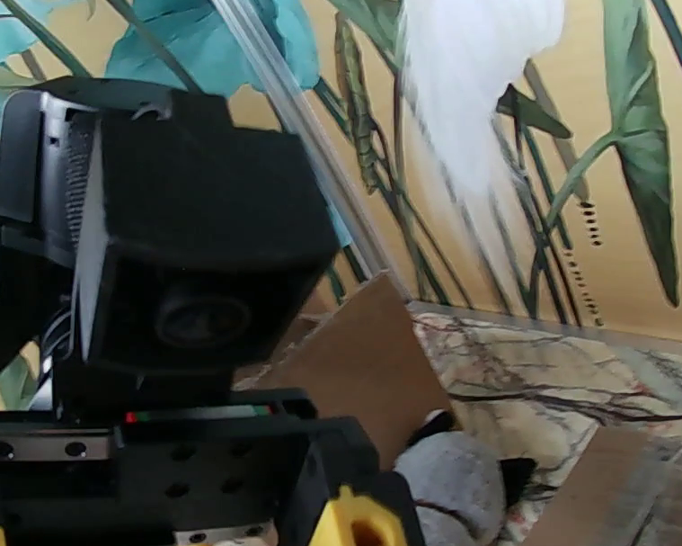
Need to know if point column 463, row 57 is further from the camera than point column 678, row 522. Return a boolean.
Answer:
True
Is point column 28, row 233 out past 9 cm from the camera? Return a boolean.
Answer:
True
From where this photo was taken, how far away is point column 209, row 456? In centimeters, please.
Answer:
15 cm
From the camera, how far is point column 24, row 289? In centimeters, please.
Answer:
21 cm
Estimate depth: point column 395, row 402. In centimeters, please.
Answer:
53 cm
